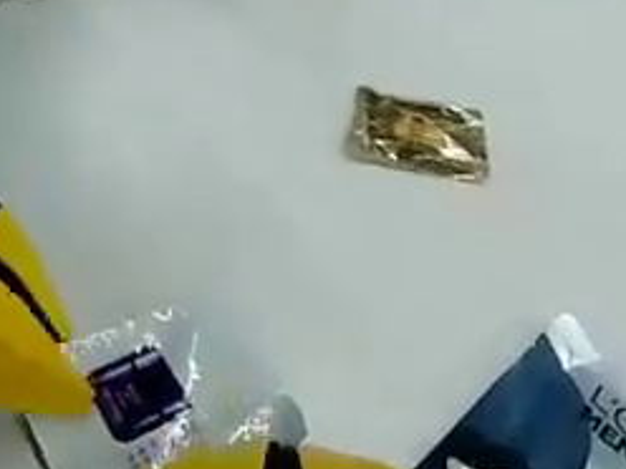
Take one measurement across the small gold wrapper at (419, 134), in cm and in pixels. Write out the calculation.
Physical span ≈ 6.3 cm
Opposite edges: (355, 122), (487, 148)
Span in the image = √((487 − 355)² + (148 − 122)²) = 135 px
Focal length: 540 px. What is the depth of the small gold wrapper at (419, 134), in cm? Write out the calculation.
Distance from the camera = focal length × physical span ÷ span in the image = 540 × 6.3 ÷ 135 = 25.2 cm
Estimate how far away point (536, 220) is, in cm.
20.1
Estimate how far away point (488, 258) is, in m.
0.184
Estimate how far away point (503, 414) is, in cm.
13.2
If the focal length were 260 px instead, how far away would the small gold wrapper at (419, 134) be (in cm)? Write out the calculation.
Distance from the camera = focal length × physical span ÷ span in the image = 260 × 6.3 ÷ 135 = 12.1 cm
